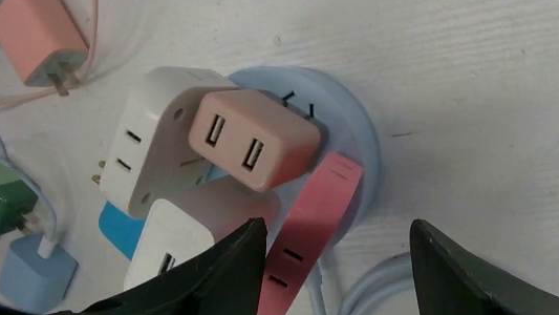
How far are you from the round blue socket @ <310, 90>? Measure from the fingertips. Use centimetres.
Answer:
7.2 centimetres from the fingertips.
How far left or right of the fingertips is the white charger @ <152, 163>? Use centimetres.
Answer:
Best guess: 7.2 centimetres to the left.
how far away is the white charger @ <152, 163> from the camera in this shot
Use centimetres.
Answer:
Roughly 15.8 centimetres.
